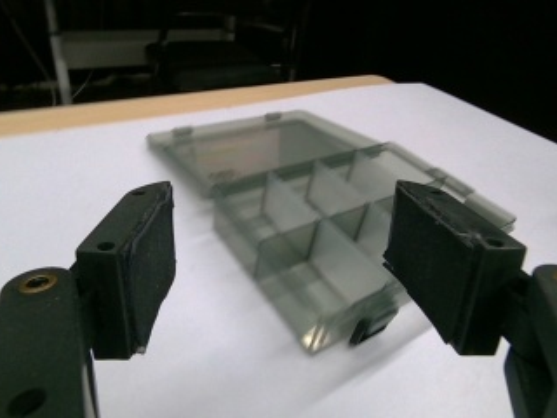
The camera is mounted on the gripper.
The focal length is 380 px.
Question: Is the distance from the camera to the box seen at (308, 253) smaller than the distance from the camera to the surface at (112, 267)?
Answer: no

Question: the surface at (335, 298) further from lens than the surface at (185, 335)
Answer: yes

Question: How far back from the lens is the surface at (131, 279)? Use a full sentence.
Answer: The camera is separated from the surface at (131, 279) by 6.9 cm.

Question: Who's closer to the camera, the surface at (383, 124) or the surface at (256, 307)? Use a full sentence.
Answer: Of the surface at (383, 124) and the surface at (256, 307), nearest the camera position is the surface at (256, 307).

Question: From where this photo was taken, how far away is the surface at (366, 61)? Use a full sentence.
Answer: The picture puts the surface at (366, 61) at a depth of 150.7 cm.

